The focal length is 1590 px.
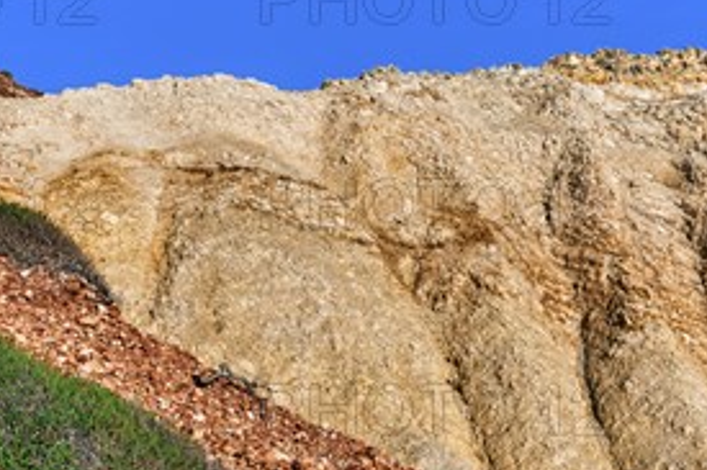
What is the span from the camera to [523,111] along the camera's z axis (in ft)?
99.2

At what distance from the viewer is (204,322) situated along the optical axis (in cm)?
2367

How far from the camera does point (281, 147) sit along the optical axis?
27.9 metres

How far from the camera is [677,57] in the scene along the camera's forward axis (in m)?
34.5

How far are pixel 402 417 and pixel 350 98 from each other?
8331mm

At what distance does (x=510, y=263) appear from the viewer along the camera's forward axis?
1035 inches

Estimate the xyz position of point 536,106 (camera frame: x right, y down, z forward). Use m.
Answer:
(3.48, -2.46, 30.36)

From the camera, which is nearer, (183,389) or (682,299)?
(183,389)

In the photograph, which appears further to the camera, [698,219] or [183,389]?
[698,219]

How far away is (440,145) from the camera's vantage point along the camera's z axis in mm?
28112

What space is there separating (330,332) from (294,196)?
11.8 feet

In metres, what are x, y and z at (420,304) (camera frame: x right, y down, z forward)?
(1.07, 1.11, 25.45)

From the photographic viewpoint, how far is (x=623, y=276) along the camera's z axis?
86.4 ft

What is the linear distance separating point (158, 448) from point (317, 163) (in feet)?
42.9

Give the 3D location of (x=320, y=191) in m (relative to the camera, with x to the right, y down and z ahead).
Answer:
(-0.55, -0.73, 26.92)

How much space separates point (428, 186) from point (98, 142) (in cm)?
559

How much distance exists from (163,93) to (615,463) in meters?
10.8

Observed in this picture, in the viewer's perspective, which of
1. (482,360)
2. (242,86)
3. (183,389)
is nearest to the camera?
(183,389)

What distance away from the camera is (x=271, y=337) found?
923 inches

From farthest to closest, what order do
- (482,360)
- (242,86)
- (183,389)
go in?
1. (242,86)
2. (482,360)
3. (183,389)

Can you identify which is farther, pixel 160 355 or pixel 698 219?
pixel 698 219

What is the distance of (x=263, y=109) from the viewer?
28.8m

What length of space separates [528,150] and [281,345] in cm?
758
